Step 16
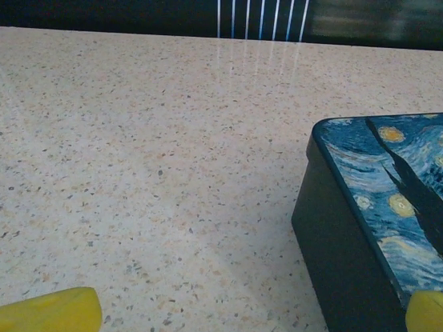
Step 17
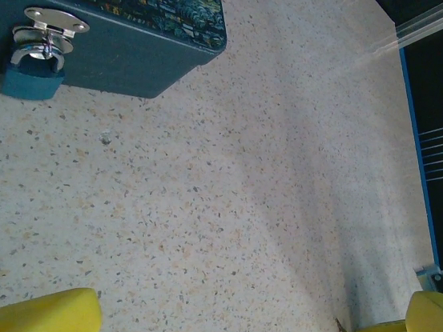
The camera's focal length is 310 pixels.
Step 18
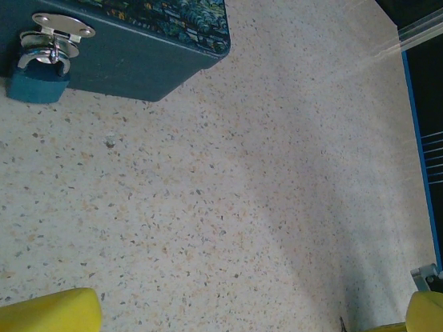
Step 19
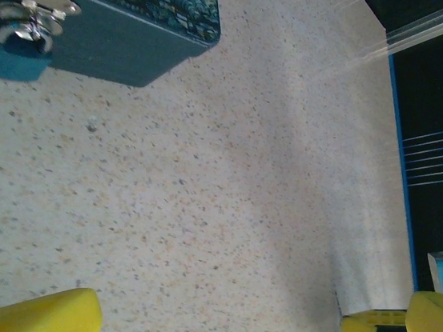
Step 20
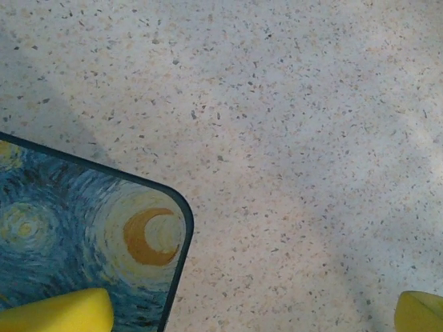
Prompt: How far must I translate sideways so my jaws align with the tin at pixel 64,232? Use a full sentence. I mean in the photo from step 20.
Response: The lateral shift required before the jaws line up with the tin at pixel 64,232 is 5.9 cm to the left.

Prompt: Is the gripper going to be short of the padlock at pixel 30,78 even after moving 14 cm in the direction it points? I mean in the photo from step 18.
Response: no

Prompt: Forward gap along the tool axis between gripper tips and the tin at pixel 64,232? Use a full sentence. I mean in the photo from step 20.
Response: Measured along the approach axis, the fingertips are short of the tin at pixel 64,232 by 1.2 cm.

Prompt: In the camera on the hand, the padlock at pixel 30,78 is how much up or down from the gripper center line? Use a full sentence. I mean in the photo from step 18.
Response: Looking through the wrist camera, the vertical separation between the gripper's forward line and the padlock at pixel 30,78 is 5.3 cm up.

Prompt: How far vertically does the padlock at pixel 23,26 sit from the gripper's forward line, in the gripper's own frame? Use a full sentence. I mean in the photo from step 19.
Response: Viewed through the wrist-mounted camera, the padlock at pixel 23,26 is displaced vertically from the gripper's boresight by 7.6 cm up.

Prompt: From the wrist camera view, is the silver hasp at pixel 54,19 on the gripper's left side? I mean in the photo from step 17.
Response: yes

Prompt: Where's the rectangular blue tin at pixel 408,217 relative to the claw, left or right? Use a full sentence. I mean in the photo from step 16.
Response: Relative to the end effector, the rectangular blue tin at pixel 408,217 falls on the right.

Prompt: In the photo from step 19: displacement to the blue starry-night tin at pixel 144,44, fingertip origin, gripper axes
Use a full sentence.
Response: Reaching the blue starry-night tin at pixel 144,44 means the fingers travel 5.8 cm to the left, 6.8 cm up and 11.2 cm forward.

